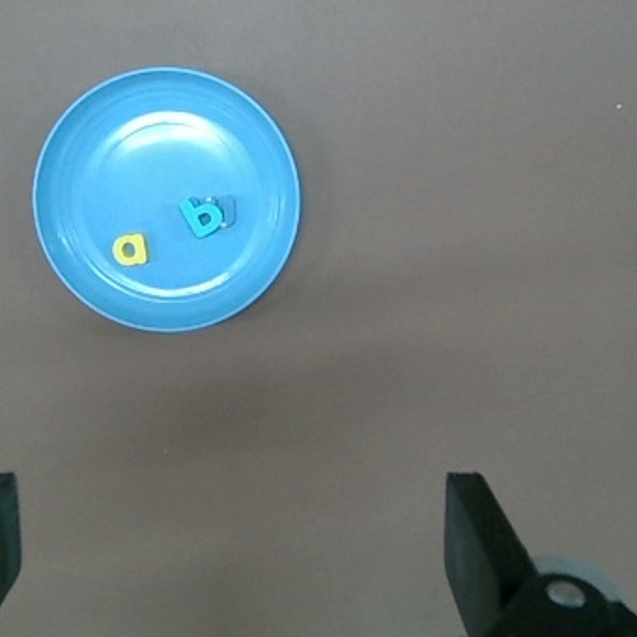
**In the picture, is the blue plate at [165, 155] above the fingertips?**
Yes.

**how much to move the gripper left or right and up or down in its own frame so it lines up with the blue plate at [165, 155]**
Left by 8 centimetres and up by 7 centimetres.

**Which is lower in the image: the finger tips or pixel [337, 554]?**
Pixel [337, 554].

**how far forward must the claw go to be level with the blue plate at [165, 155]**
About 39 centimetres.

